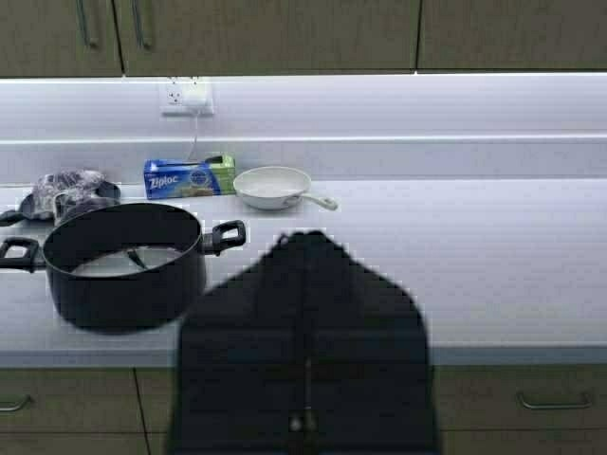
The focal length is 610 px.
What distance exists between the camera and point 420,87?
1301mm

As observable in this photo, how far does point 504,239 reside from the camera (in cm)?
113.0

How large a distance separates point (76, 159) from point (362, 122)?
632 mm

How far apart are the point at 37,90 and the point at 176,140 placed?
30.2 centimetres

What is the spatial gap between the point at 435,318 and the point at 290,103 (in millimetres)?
607

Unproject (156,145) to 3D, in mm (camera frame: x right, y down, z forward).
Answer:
(-370, -151, 1327)

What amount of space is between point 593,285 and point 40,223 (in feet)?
3.314

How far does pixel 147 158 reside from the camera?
1340 mm

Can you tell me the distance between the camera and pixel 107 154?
1.334m

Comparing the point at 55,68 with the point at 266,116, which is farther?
the point at 266,116

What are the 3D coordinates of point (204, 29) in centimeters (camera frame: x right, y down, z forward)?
(-18.0, -27.2, 89.5)

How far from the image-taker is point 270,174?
132.8cm

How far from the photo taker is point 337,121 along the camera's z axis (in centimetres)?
132.7

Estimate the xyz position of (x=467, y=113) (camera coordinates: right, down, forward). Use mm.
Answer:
(304, -222, 1331)

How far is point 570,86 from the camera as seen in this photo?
1.317m

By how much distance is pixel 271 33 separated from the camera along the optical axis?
2.953 feet

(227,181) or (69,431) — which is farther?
(227,181)

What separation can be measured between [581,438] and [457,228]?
1.355 feet

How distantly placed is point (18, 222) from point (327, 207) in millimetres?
603

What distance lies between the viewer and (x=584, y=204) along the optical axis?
1.269 meters

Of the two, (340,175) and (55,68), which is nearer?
(55,68)
